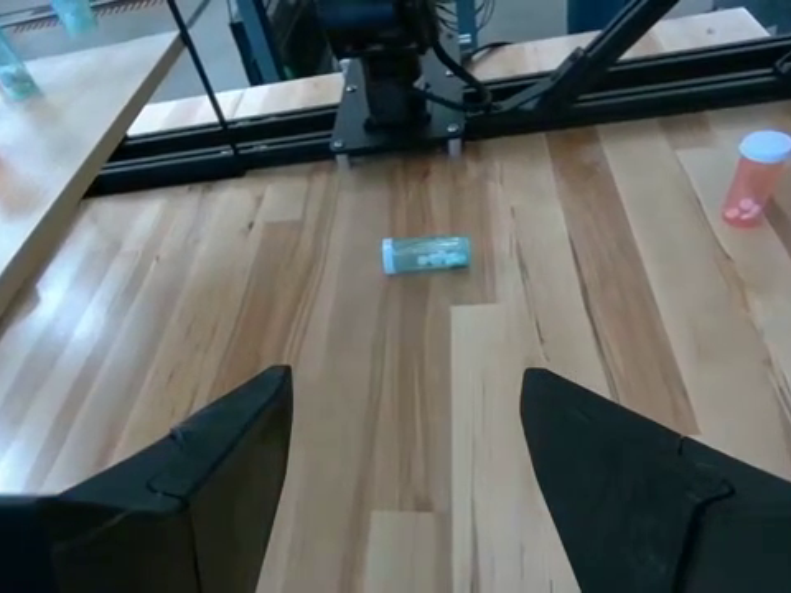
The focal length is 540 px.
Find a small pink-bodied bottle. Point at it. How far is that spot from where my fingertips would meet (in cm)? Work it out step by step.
Where the fingertips would meet: pixel (419, 394), depth ~ 11.0 cm
Small pink-bodied bottle: pixel (767, 147), depth ~ 33.1 cm
Ahead = object depth - fingertip depth = 33.1 - 11.0 = 22.1 cm
Right of the fingertips ~ 23.9 cm
Down from the fingertips ~ -11.6 cm
Straight-line distance = sqrt(ahead**2 + right**2 + down**2) = sqrt(22.1**2 + 23.9**2 + (-11.6)**2) = 34.6 cm
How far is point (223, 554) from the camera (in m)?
0.068
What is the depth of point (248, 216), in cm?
50.3
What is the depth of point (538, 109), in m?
0.478
